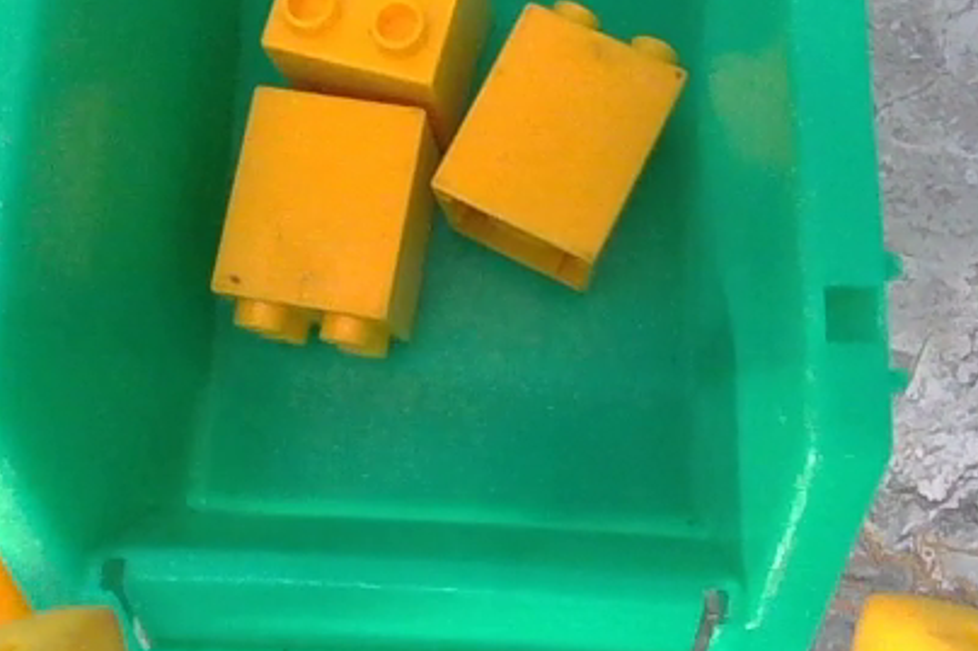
Horizontally speaking, would a leftward step take the gripper away from the green container at column 570, row 485? True or false? True.
Does a forward translation of 1.8 inches leave the gripper's fingertips short of the point level with the green container at column 570, row 485? True or false? True.
